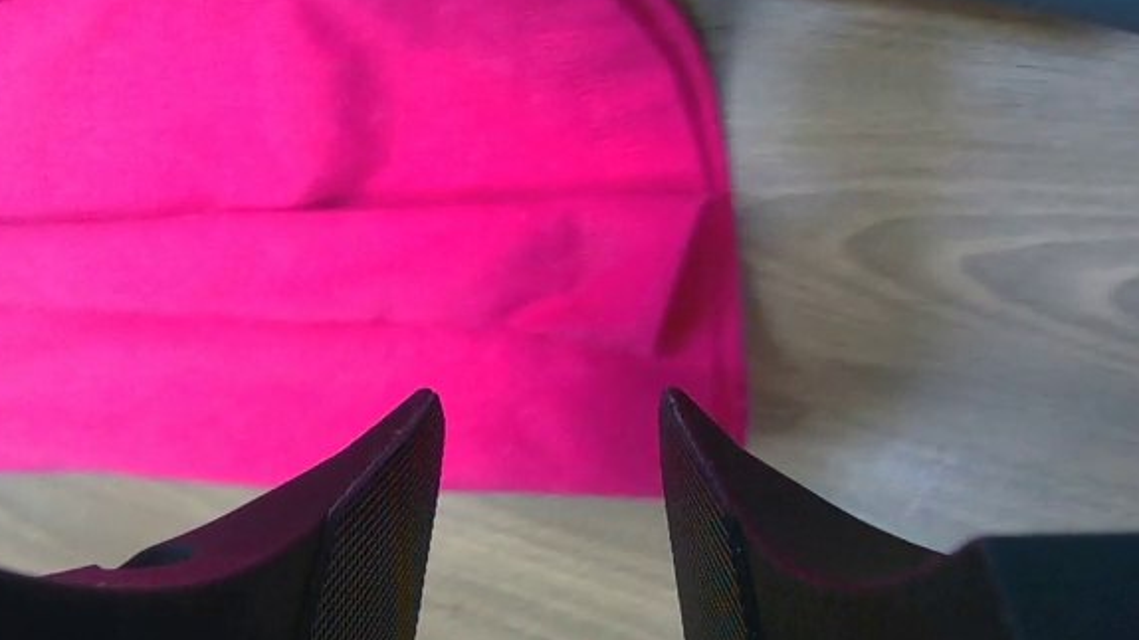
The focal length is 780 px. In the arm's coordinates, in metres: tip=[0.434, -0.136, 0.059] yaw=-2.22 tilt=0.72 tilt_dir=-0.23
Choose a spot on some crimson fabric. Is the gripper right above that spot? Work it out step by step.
Crimson fabric: at (323, 129)
Spot straight below the gripper: (604, 353)
Offset right in the picture ≈ -0.073 m
Offset up in the picture ≈ 0.052 m
Picture right, in the arm's axes = (cos(yaw), sin(yaw)) = (cos(-2.22), sin(-2.22)) = (-0.605, -0.797)
Picture up, in the arm's axes = (-sin(yaw), cos(yaw)) = (0.797, -0.605)
Move = offset right × picture right + offset up × picture up = -0.073 × (-0.605, -0.797) + 0.052 × (0.797, -0.605) = (0.086, 0.027) m
New position = tip + move = (0.434, -0.136) + (0.086, 0.027) = (0.520, -0.109) m
Length of the move = √(0.086² + 0.027²) = 0.090 m
Lined up (within 0.02 m)? 0.090 ≥ 0.02, so no
